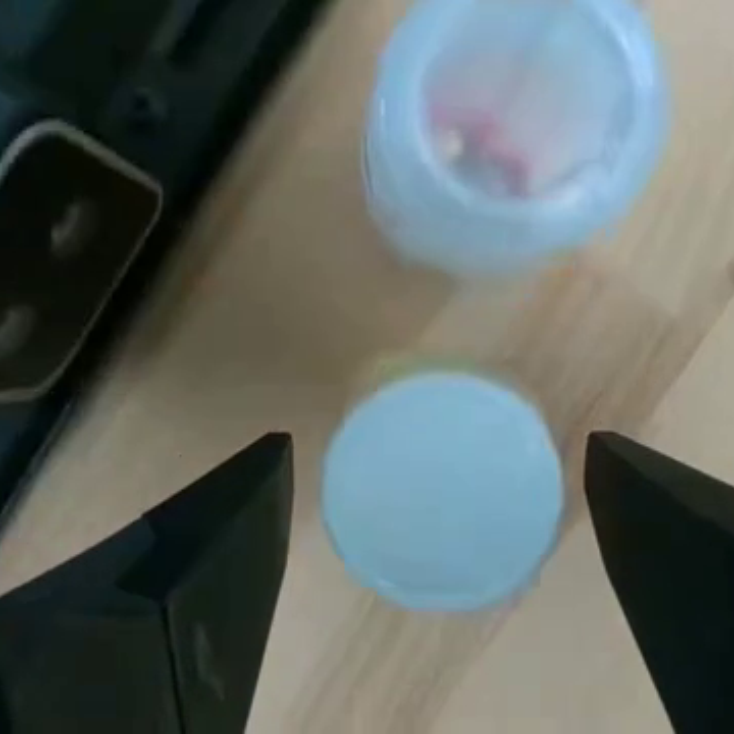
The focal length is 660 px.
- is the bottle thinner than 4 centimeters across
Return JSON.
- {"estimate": true}
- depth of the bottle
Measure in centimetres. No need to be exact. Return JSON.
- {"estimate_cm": 7}
